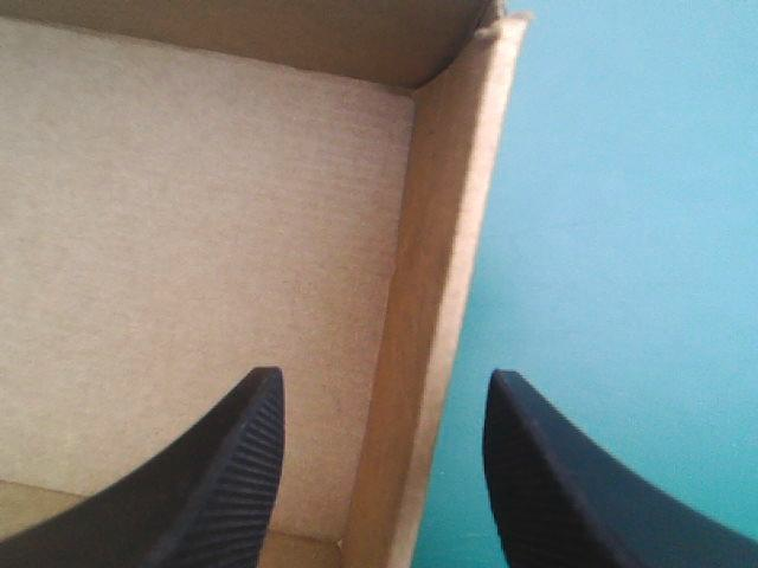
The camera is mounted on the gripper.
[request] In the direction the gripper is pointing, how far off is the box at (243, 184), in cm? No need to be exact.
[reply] 6
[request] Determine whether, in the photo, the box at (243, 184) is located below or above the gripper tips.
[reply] Above.
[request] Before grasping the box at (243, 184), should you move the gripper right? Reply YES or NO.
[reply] NO.
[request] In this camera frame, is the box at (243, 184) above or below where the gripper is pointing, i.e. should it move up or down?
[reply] up
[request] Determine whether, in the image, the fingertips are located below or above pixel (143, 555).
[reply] Above.
